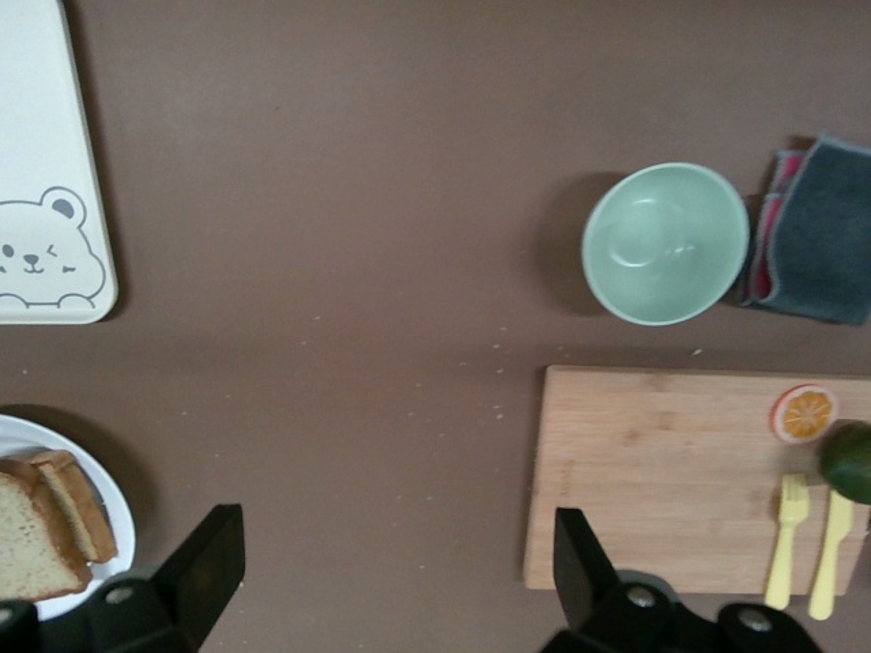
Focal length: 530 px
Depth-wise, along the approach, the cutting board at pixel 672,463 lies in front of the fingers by 31 centimeters.
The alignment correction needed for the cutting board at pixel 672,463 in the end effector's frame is 23 centimeters to the right and 10 centimeters down.
